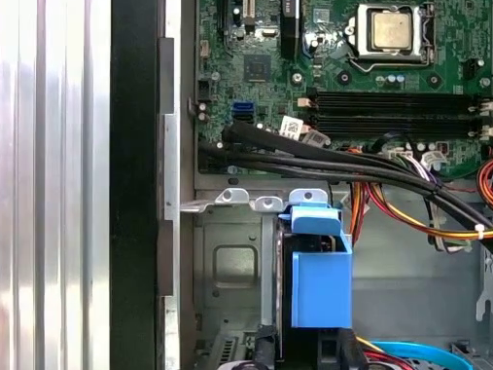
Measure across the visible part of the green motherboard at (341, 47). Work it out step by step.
Actual size ≈ 24.4 cm
Endpoints: (197, 47), (492, 47)
Apparent size = 492 - 197 = 295 px
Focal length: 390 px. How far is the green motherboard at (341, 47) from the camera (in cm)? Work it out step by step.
Depth = focal length × actual size / apparent size = 390 × 24.4 / 295 = 32.3 cm
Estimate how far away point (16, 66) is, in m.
0.32
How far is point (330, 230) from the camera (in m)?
0.14
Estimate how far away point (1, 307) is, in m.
0.32
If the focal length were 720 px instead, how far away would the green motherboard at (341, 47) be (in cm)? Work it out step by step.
Depth = focal length × actual size / apparent size = 720 × 24.4 / 295 = 59.6 cm
